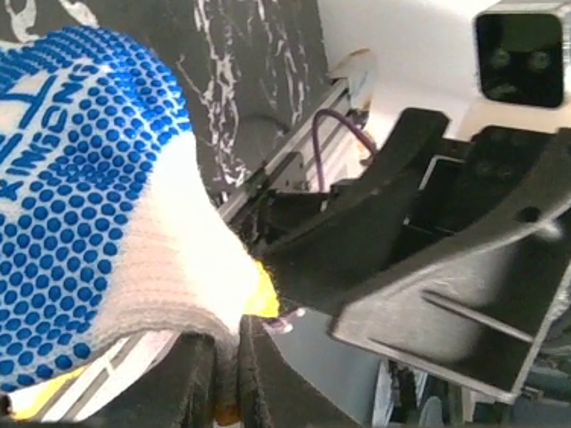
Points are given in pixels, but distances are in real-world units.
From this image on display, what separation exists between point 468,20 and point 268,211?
35.5 cm

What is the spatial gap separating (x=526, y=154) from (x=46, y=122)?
184 millimetres

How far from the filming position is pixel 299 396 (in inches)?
3.52

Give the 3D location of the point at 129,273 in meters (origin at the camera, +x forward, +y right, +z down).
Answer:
(0.128, -0.034, 0.013)

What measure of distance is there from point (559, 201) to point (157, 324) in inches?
5.93

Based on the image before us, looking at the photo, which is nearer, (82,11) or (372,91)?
(82,11)

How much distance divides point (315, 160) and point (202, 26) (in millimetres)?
239

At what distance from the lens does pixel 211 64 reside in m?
0.469

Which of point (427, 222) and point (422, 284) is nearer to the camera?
point (422, 284)

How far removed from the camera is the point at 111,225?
0.438 ft

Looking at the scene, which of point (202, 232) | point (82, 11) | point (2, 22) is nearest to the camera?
point (202, 232)

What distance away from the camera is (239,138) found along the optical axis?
1.687 feet

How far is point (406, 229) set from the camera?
0.849 feet

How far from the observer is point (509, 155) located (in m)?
0.251

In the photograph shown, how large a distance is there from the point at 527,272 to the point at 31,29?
0.259 metres

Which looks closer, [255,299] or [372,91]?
[255,299]

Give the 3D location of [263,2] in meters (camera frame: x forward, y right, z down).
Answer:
(0.555, -0.021, -0.193)

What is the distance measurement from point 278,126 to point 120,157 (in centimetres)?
45.4

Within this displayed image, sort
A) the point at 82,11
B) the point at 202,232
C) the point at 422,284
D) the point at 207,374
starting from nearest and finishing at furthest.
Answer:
the point at 207,374, the point at 202,232, the point at 422,284, the point at 82,11

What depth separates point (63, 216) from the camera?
13.5cm

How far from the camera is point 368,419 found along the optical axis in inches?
35.01

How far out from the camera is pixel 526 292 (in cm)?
22.1

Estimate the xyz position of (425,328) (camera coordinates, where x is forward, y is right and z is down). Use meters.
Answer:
(0.203, 0.047, 0.039)
